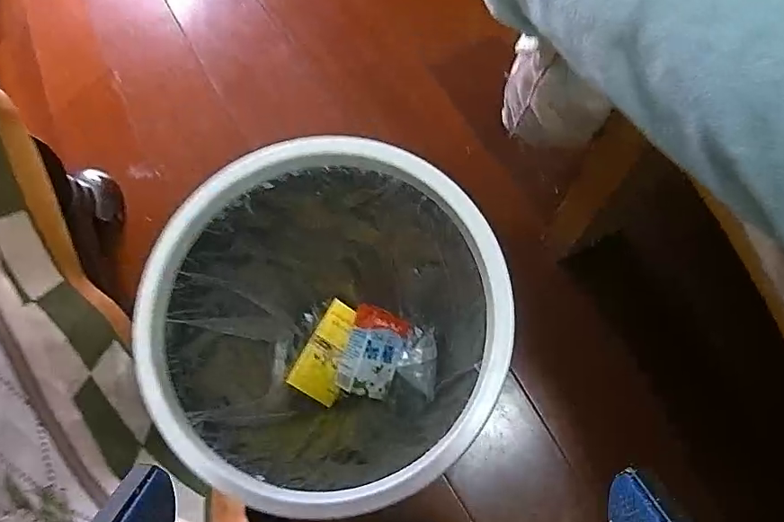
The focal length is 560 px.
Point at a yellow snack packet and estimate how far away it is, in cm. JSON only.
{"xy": [312, 376], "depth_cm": 54.9}
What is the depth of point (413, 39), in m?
0.665
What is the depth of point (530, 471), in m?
0.571
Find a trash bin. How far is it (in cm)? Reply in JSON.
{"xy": [337, 267], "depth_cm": 49.1}
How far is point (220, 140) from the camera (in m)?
0.664
